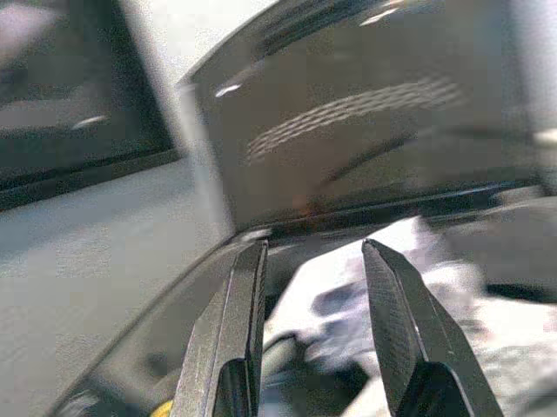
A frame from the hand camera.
> How far off is the spot at pixel (512, 129) from the spot at pixel (473, 69)? Answer in centimeters.
About 7.9 centimeters
> How far off is the spot at pixel (365, 354) from the spot at pixel (318, 252)? Answer in centimeters.
About 22.2 centimeters
> How far off is the spot at pixel (219, 129) from the spot at pixel (365, 175)? Answer in centimeters.
About 26.1 centimeters
> Of the spot at pixel (365, 354) and the spot at pixel (219, 129), which lies nearer to the camera?
The spot at pixel (365, 354)
> Hey, which is nearer the camera, the spot at pixel (365, 175) or the spot at pixel (512, 129)?
The spot at pixel (512, 129)
